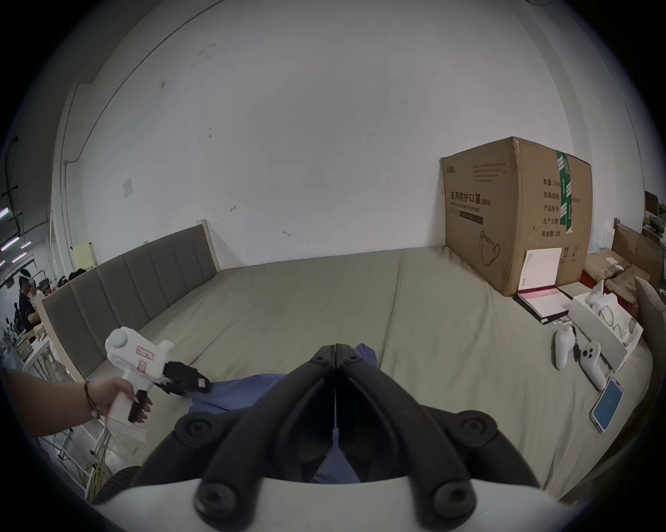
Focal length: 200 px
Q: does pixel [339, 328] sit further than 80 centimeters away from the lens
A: nope
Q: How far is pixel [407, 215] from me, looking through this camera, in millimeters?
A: 1006 millimeters
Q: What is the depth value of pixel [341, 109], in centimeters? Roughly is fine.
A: 83 centimeters
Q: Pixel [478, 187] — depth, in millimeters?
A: 577 millimeters
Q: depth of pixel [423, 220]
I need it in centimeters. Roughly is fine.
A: 100 centimeters
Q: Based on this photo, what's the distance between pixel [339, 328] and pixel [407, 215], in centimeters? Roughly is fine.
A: 77 centimeters
